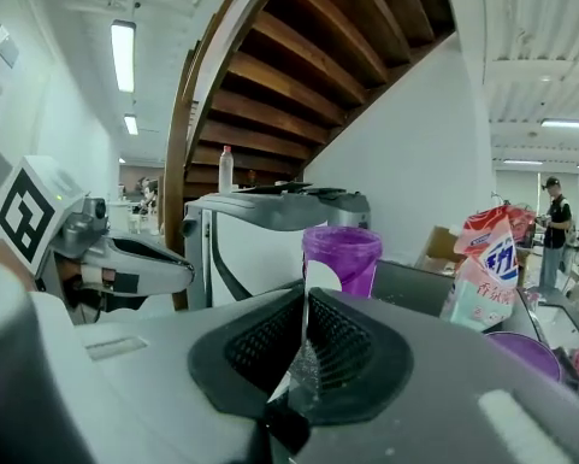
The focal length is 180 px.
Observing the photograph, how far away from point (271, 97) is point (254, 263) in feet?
3.741

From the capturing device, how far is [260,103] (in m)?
1.125

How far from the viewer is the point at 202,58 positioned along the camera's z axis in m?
0.890

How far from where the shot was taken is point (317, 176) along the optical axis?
72.64 inches

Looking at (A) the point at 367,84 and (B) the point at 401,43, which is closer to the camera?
(B) the point at 401,43

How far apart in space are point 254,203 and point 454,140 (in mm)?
1450

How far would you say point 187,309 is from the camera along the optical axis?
157.0 cm

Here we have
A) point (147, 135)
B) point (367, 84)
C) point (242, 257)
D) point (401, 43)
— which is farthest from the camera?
point (147, 135)

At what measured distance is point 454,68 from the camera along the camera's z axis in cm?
69.8

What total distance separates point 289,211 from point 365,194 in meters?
1.118

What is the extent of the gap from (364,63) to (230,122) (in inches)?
43.65

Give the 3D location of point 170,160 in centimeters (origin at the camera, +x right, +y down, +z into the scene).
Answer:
(-97.5, -53.1, 127.2)

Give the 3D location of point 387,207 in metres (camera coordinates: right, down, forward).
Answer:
(0.817, -0.184, 1.386)

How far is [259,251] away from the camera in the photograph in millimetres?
619

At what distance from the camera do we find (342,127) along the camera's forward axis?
149.9cm

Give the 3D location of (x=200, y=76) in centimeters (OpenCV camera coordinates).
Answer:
(-75.6, -118.8, 106.5)

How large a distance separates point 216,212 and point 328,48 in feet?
4.038

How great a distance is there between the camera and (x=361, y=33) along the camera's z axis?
2.323 feet

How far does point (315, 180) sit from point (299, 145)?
1.355ft

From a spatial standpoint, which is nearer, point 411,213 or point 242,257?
point 242,257

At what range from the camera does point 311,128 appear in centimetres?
149.1

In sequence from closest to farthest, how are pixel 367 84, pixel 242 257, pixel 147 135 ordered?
1. pixel 242 257
2. pixel 367 84
3. pixel 147 135

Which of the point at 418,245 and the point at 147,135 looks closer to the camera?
the point at 418,245
